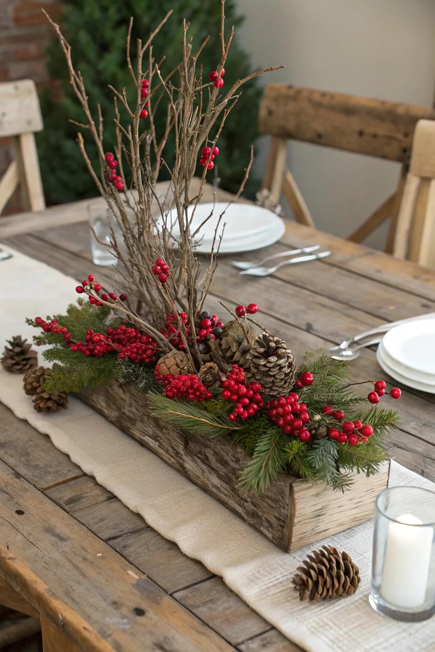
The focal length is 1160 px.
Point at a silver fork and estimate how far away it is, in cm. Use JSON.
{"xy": [281, 265], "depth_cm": 208.5}
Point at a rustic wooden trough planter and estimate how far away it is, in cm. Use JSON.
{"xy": [222, 467], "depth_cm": 131.9}
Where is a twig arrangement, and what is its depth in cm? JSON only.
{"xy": [143, 175], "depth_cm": 159.3}
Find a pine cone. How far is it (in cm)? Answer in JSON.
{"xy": [326, 575], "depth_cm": 119.3}
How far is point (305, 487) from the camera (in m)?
1.236
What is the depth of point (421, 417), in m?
1.529
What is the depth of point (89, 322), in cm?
155.3
